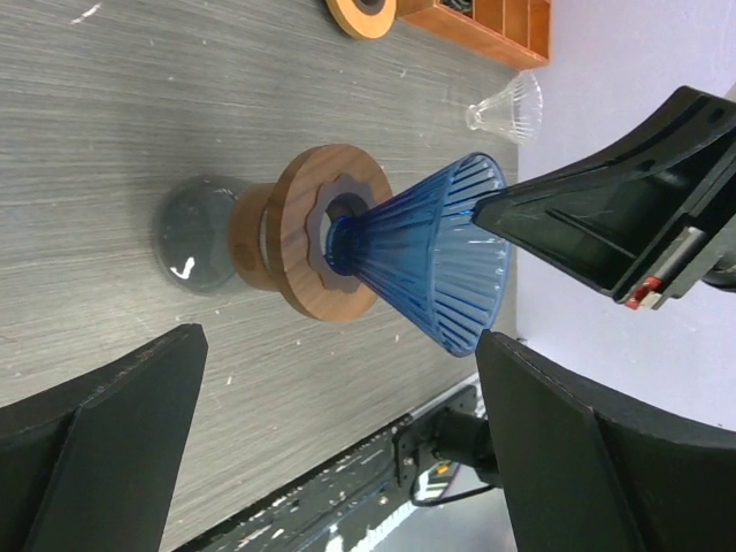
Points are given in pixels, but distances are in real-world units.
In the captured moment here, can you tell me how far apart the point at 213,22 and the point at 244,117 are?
0.232ft

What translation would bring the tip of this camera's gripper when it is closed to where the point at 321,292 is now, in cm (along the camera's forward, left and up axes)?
(11.9, 1.6, 1.0)

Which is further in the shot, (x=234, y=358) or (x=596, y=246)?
(x=234, y=358)

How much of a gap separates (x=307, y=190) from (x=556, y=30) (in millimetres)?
705

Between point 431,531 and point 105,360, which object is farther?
point 431,531

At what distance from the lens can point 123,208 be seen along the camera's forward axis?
31.9 cm

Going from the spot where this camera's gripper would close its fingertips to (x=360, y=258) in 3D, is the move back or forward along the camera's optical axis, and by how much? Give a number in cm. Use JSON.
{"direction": "forward", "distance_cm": 10.4}

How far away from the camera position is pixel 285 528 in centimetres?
45.6

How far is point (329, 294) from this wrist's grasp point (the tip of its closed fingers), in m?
0.124

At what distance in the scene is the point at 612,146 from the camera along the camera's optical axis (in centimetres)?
26.3

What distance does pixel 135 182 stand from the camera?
12.75 inches

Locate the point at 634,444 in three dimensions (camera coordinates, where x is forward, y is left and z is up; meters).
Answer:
(0.070, -0.037, -0.023)

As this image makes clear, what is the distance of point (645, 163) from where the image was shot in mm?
237

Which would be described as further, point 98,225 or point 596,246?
point 98,225

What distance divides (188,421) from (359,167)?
186mm

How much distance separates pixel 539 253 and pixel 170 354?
0.203 meters

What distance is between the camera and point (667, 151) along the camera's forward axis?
23.2 centimetres

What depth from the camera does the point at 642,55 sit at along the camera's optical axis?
0.720 m

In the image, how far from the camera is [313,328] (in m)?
0.469

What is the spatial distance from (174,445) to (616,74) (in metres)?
0.819

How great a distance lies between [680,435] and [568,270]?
0.665 feet

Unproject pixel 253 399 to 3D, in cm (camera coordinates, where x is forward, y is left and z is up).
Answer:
(41.7, 9.8, -10.5)

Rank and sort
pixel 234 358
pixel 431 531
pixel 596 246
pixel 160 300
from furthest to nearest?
pixel 431 531
pixel 234 358
pixel 160 300
pixel 596 246

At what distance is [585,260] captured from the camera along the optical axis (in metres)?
0.264

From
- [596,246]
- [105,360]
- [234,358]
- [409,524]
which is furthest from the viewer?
[409,524]

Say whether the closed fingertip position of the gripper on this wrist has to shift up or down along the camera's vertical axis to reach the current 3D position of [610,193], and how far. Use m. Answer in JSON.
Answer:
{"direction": "up", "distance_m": 0.059}

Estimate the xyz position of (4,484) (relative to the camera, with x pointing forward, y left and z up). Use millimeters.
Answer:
(60, 46, -26)
